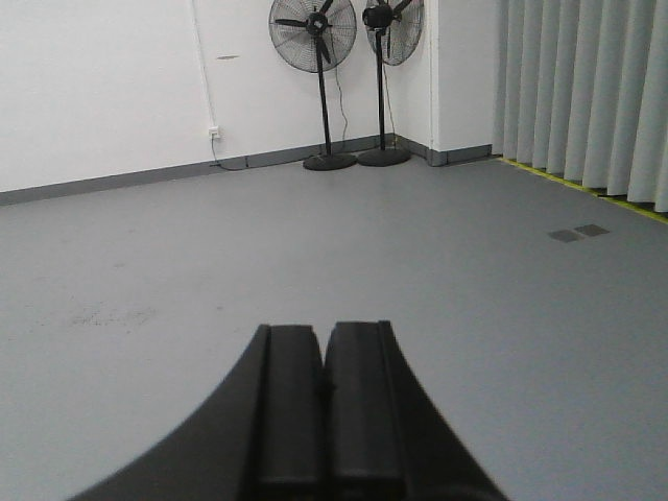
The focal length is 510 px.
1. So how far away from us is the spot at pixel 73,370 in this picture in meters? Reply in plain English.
Estimated at 1.70 meters.
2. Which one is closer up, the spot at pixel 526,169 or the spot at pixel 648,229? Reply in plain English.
Going with the spot at pixel 648,229.
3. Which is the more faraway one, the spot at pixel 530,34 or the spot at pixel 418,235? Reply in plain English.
It's the spot at pixel 530,34.
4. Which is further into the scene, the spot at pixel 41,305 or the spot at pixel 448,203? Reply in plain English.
It would be the spot at pixel 448,203.
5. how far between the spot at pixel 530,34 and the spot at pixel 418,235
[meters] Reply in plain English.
Just about 1.41 meters.
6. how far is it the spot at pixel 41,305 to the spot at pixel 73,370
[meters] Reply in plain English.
About 0.59 meters.
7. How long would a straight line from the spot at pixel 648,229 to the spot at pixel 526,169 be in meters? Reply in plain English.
~1.01 meters
